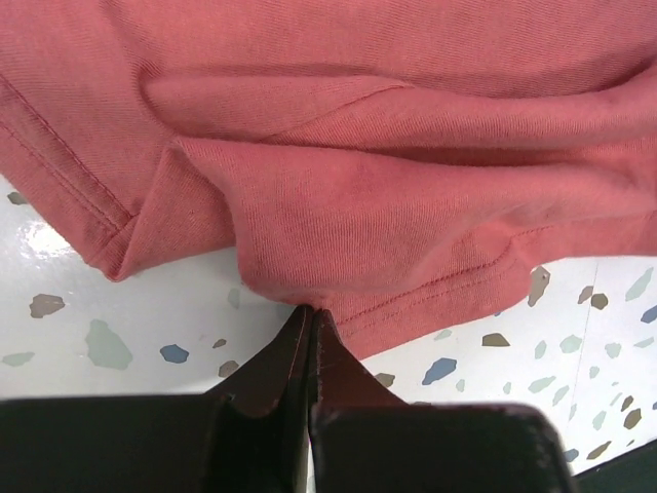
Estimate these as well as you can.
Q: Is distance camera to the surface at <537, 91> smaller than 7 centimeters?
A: no
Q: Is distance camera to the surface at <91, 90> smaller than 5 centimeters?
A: no
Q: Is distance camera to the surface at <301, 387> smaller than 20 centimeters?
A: yes
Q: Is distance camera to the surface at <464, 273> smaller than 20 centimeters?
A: yes
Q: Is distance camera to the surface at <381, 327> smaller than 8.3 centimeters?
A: no
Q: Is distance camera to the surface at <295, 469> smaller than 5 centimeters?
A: no
